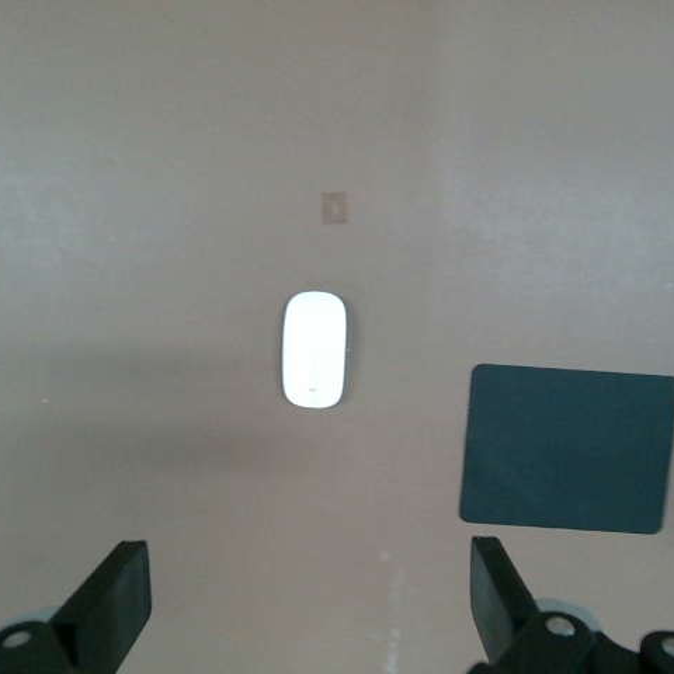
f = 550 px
[request] check: width of the white mouse at [316, 315] < 3.1 centimeters?
[reply] Nope.
[request] Where along the depth axis is the white mouse at [316, 315], counting from the camera? (Unit: centimeters)
[reply] 52.2 centimeters.
[request] Longest visible extent of the white mouse at [316, 315]? (Unit: centimeters)
[reply] 11.3 centimeters.
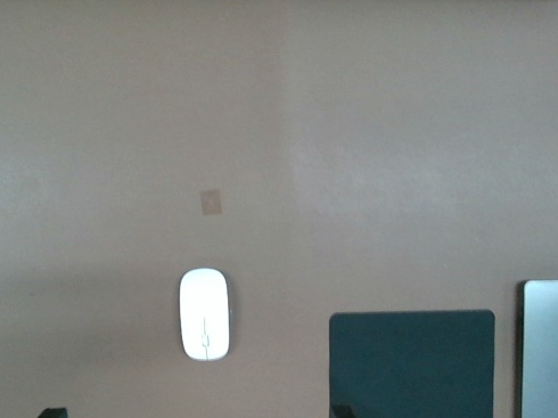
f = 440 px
[request] Where along the depth axis is the white mouse at [204, 288], counting from the camera? (Unit: centimeters)
[reply] 54.1 centimeters.
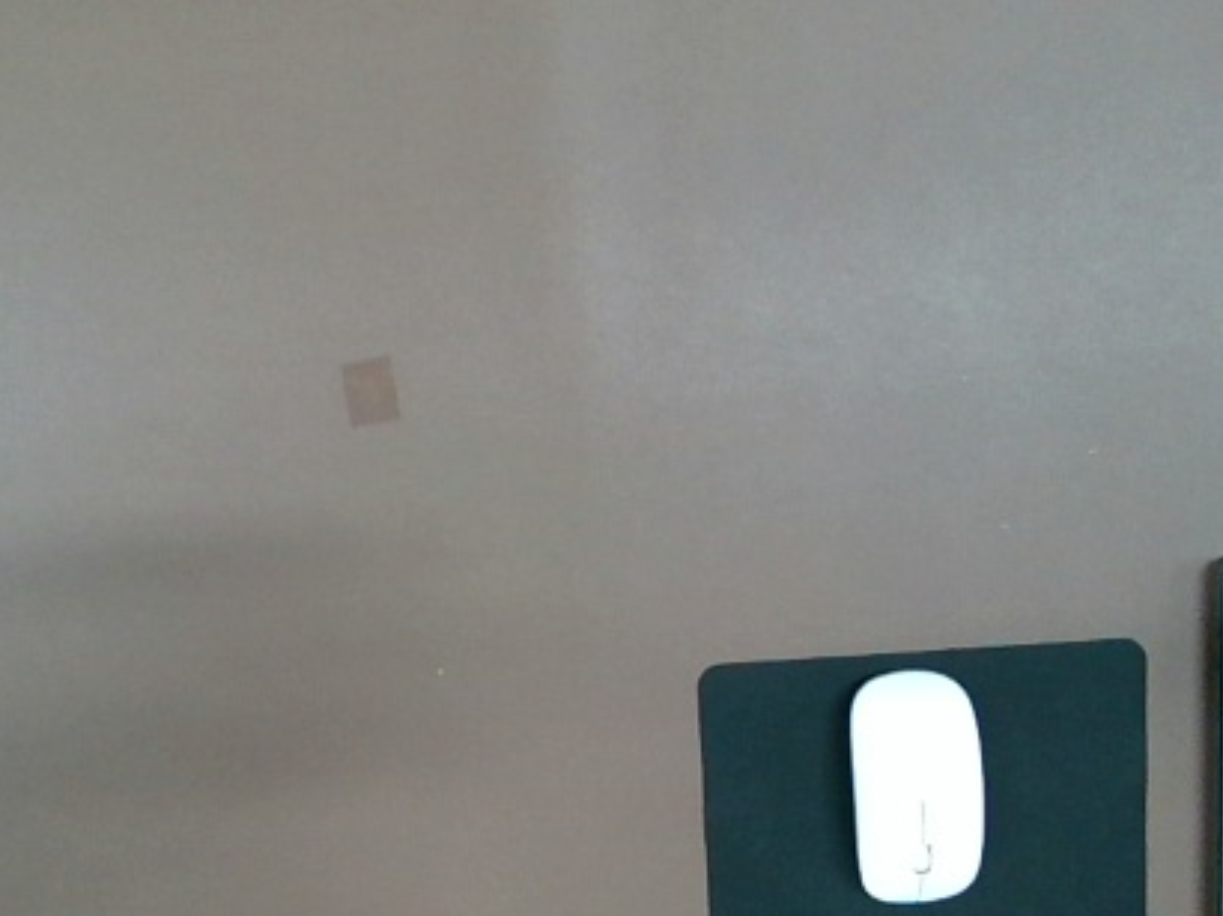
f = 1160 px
[request] Where along the depth axis is the white mouse at [911, 717], counting from the camera? (Unit: centimeters)
[reply] 53.0 centimeters.
